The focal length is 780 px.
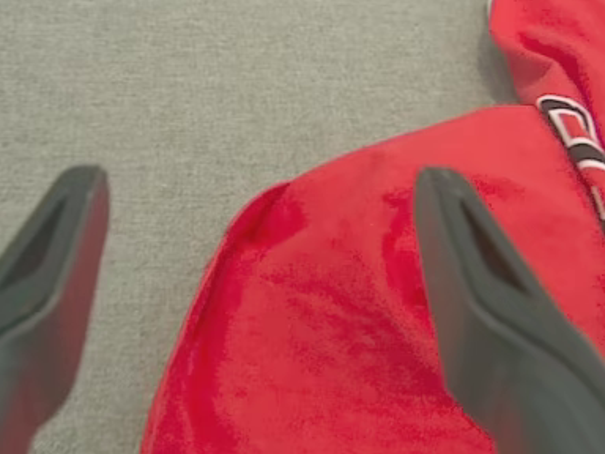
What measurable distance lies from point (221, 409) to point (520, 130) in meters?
0.122

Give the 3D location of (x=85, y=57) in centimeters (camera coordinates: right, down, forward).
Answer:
(-8.3, -6.5, 28.9)

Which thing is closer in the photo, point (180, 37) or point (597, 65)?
point (597, 65)

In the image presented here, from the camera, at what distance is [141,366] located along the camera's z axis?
20.4cm

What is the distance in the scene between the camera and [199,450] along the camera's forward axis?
0.189 m

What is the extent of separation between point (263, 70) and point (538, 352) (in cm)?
23.6

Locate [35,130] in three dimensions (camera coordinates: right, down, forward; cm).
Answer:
(-9.1, -3.3, 25.6)

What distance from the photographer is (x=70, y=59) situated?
28.6cm

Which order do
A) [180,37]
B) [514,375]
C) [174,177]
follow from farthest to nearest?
[180,37], [174,177], [514,375]

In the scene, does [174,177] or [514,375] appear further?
[174,177]

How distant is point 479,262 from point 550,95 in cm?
17.5

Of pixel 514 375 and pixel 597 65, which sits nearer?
pixel 514 375

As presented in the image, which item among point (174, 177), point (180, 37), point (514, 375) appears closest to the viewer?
point (514, 375)

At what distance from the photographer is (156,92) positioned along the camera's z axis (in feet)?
0.921

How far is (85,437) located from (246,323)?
48 mm

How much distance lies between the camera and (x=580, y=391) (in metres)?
0.078

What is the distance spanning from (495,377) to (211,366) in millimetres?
122

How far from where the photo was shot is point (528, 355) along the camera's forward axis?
0.082 metres

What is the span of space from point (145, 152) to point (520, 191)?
0.395ft

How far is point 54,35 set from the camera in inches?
11.59

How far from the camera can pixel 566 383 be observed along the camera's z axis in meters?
0.079

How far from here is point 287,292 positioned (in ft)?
0.669

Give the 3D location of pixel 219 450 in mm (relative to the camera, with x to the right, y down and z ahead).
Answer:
(-20, 53, 189)
